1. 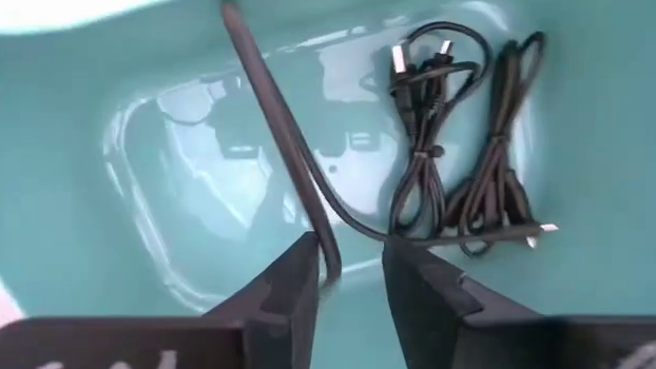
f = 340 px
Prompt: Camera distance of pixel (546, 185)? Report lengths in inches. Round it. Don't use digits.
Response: Eight inches

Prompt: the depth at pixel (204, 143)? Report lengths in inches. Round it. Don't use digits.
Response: Seven inches

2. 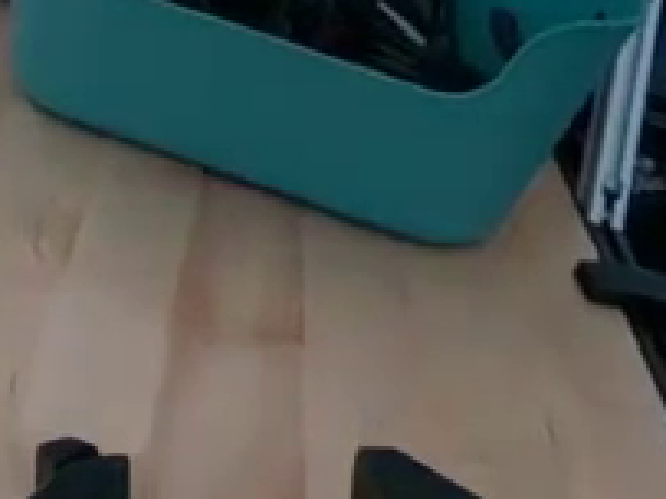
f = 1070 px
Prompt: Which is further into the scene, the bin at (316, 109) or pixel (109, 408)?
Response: The bin at (316, 109)

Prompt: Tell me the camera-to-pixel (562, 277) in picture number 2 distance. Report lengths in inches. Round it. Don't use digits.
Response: Twenty-one inches

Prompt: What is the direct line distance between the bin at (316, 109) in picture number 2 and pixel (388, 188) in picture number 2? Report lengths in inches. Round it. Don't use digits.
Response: Two inches

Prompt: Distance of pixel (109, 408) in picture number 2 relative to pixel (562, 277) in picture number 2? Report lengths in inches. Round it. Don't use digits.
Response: Ten inches

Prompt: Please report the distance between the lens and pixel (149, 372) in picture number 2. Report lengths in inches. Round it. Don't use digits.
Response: Fifteen inches

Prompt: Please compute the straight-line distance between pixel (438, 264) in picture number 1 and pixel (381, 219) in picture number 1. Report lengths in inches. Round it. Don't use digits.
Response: Five inches

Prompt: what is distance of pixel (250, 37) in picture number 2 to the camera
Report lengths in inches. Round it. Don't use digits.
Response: Eighteen inches

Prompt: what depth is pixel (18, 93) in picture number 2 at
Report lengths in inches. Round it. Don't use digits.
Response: Twenty inches

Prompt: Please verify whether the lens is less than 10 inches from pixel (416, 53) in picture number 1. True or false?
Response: True

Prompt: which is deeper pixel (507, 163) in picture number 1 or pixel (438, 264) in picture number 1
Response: Pixel (507, 163) in picture number 1

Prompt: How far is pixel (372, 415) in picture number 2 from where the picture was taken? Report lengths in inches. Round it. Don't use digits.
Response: Fifteen inches

